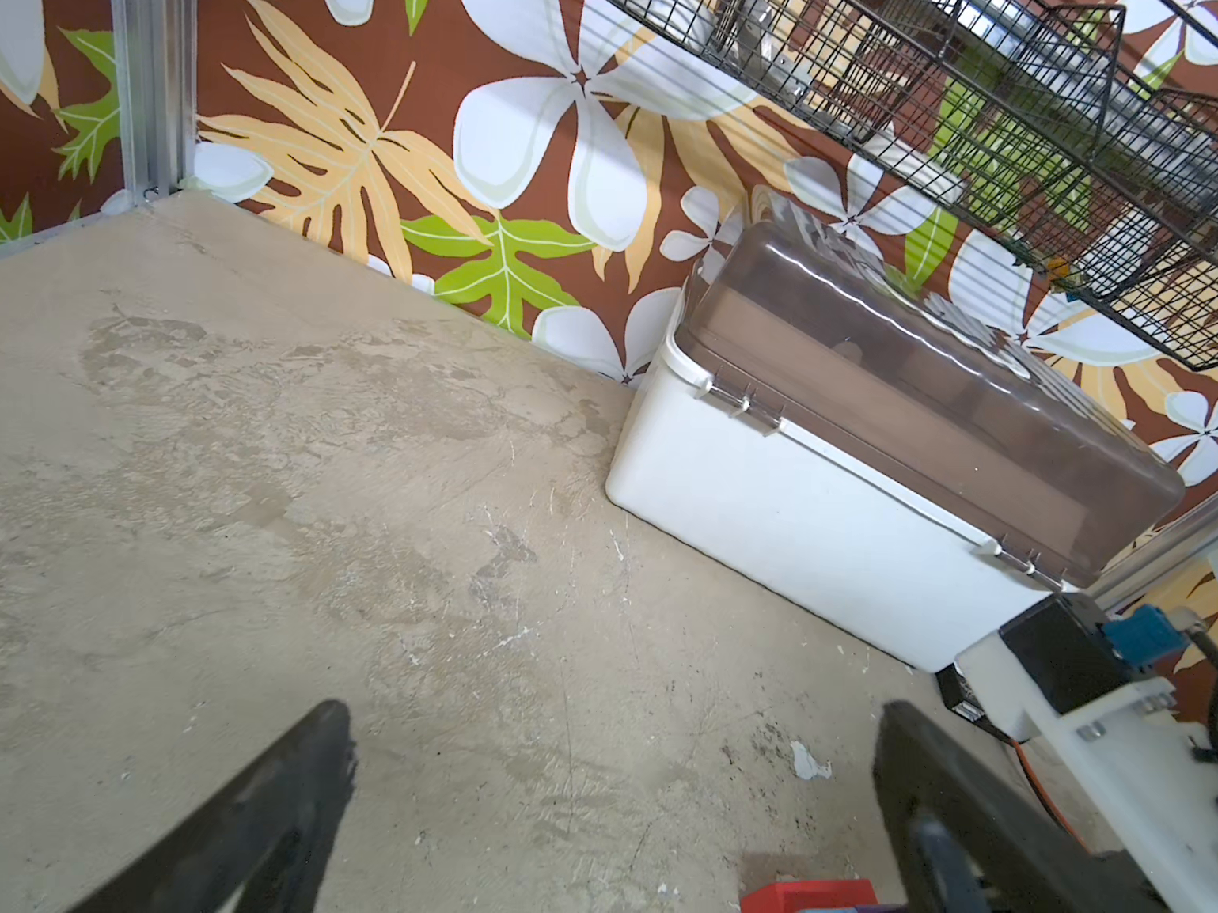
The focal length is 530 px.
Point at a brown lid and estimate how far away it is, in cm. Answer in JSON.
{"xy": [889, 373], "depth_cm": 32.4}
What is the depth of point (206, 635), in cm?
23.8
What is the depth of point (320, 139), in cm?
48.8
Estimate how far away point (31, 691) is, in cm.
20.0
